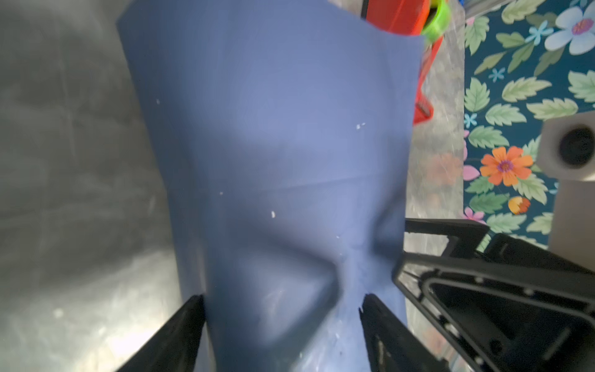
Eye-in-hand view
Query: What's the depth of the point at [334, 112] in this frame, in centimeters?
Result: 8.4 cm
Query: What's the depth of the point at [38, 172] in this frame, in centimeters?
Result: 9.6 cm
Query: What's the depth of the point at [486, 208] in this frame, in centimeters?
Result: 54.4 cm
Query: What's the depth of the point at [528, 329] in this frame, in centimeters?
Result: 9.9 cm
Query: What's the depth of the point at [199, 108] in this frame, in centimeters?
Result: 6.5 cm
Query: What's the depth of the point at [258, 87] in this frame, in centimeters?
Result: 6.8 cm
